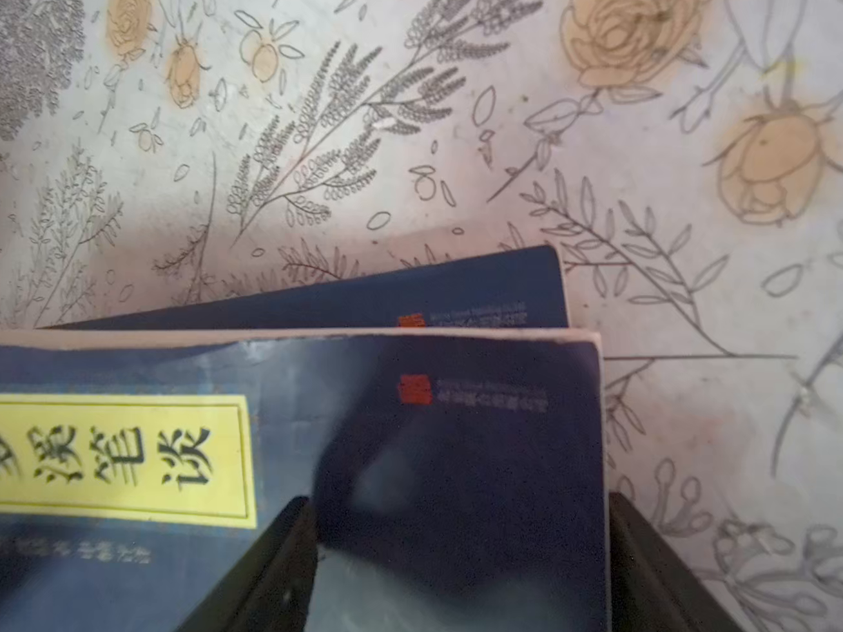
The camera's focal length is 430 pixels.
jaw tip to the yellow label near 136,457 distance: 0.076 metres.
